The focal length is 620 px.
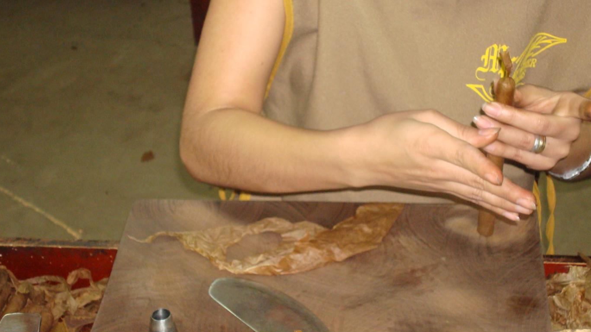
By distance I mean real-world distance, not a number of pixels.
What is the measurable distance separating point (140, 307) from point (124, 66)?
257 centimetres

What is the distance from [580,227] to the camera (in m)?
2.30

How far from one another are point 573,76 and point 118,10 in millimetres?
3138

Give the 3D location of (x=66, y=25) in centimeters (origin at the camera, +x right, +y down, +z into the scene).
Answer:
(-131, -81, 356)

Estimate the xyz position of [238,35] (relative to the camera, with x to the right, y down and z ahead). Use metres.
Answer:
(-0.09, -0.20, 0.94)

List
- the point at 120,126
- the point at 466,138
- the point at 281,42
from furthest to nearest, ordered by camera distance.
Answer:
1. the point at 120,126
2. the point at 281,42
3. the point at 466,138

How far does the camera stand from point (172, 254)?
92cm

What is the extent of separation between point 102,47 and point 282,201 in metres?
2.65

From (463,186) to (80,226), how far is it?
1.84 metres

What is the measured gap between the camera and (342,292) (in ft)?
2.79

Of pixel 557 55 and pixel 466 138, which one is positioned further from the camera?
pixel 557 55

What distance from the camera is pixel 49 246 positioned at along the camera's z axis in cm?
111

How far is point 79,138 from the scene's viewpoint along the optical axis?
9.04ft

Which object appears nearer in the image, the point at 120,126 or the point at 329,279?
the point at 329,279

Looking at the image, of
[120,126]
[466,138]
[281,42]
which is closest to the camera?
[466,138]

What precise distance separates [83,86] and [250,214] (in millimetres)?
2343

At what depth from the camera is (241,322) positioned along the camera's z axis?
0.81 metres

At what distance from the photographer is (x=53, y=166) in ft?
8.55

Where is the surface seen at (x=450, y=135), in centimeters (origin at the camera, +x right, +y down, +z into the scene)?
(19, -4, 76)

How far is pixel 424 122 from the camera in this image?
0.79 metres

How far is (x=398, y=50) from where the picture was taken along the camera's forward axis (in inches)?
39.4

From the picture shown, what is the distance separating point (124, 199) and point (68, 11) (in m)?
1.76

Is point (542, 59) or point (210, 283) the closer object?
point (210, 283)
